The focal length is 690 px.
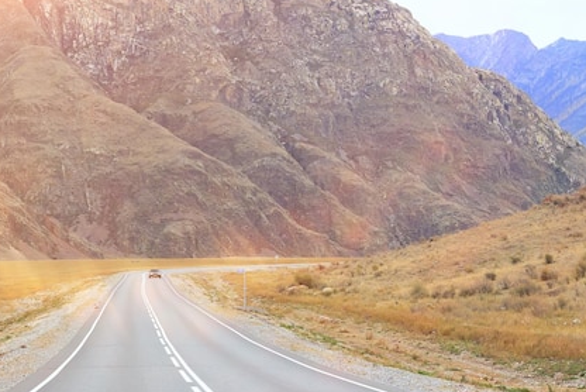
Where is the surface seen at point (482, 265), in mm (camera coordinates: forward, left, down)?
(42732, -11705, 4308)

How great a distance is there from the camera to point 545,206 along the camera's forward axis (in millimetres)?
55483

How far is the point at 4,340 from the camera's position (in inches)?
1119

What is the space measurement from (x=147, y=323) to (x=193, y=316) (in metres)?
4.35

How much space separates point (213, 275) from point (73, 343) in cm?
5408

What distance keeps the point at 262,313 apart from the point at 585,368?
23.1m

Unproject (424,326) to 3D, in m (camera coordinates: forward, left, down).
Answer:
(27.88, -5.31, 5.26)

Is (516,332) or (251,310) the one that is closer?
(516,332)

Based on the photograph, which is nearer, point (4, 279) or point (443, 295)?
point (443, 295)

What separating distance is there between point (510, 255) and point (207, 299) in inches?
835

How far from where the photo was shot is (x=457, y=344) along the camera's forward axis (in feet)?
80.3

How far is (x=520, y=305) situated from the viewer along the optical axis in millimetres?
28760

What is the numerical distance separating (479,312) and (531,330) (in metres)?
5.76

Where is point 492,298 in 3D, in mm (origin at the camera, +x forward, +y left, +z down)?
(31491, -9074, 4650)

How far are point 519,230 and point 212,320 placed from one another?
84.8ft

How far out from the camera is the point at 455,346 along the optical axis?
79.5 ft

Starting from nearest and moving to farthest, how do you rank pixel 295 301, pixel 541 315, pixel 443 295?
pixel 541 315 < pixel 443 295 < pixel 295 301

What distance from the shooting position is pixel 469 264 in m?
43.9

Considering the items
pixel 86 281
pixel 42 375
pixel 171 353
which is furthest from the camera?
pixel 86 281

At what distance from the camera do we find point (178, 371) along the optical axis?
17.6m

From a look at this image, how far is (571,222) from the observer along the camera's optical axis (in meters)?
46.6

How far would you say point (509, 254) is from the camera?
43.2 meters

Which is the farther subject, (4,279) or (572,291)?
(4,279)
